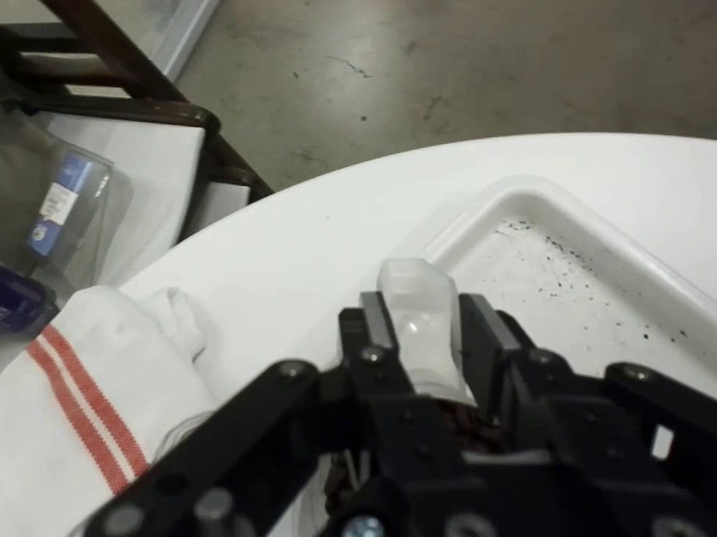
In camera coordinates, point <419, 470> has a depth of 8.7 cm.
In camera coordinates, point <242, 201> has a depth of 80.3 cm.
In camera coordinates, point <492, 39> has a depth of 141.8 cm.
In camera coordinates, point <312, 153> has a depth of 139.8 cm.
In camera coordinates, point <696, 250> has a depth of 34.7 cm.
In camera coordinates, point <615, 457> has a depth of 9.3 cm.
